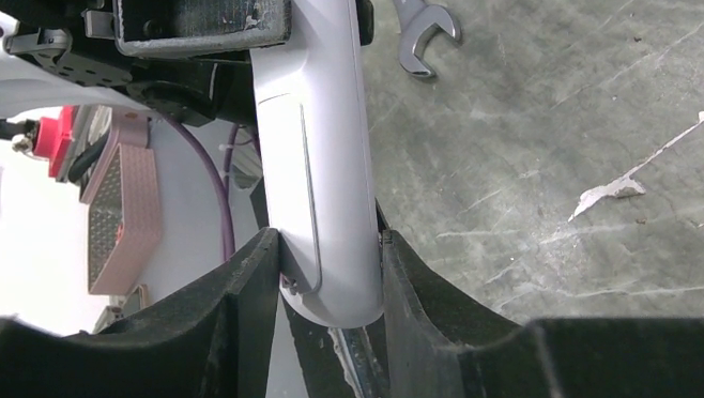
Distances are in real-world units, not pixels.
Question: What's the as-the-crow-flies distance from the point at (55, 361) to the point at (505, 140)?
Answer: About 24.9 centimeters

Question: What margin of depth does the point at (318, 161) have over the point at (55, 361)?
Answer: About 9.3 centimeters

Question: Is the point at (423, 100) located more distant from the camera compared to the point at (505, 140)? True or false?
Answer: True

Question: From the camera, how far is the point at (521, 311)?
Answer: About 23.7 centimeters

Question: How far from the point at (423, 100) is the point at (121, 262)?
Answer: About 52.9 centimeters

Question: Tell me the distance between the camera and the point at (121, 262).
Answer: About 65.3 centimeters

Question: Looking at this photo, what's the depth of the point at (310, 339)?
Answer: About 35.2 centimeters

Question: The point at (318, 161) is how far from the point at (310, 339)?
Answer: About 24.8 centimeters

